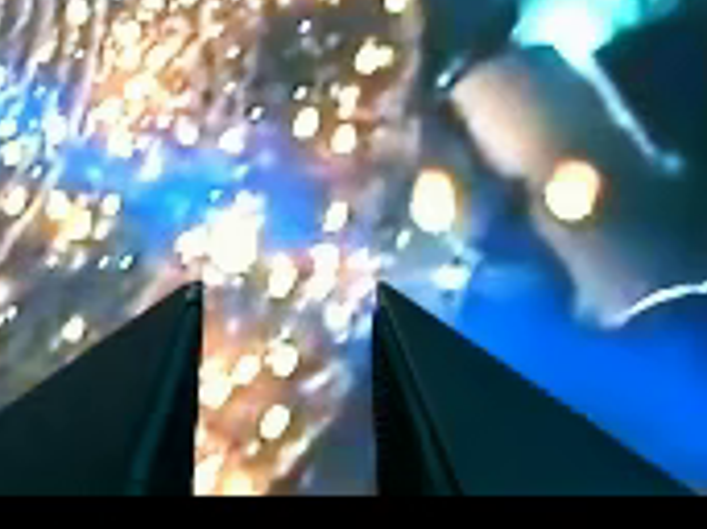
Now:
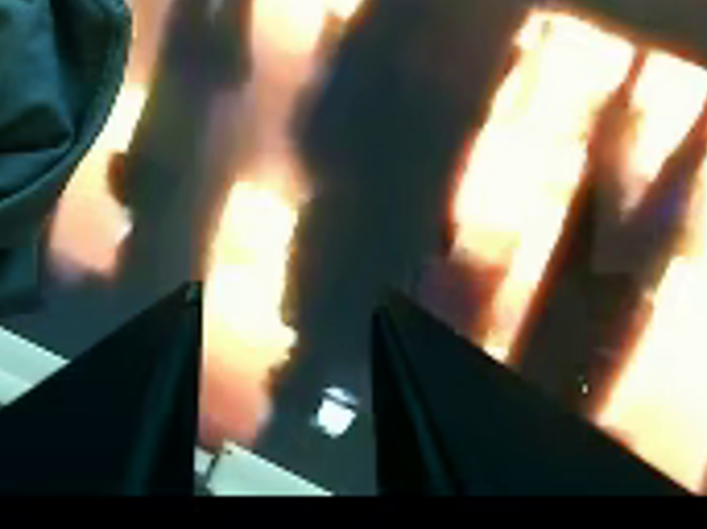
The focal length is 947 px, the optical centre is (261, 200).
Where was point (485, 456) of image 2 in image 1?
on the gripper
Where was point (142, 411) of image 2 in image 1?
on the gripper
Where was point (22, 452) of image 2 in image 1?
on the gripper
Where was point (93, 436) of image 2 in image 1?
on the gripper
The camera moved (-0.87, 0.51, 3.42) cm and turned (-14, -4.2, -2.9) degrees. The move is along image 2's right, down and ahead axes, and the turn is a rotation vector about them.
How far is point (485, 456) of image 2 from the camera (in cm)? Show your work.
Match in image 1: it moves with the camera, so can't triangulate
Depth ≈ 10.7 cm
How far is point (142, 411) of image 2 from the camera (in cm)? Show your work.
Match in image 1: it moves with the camera, so can't triangulate
Depth ≈ 11.8 cm
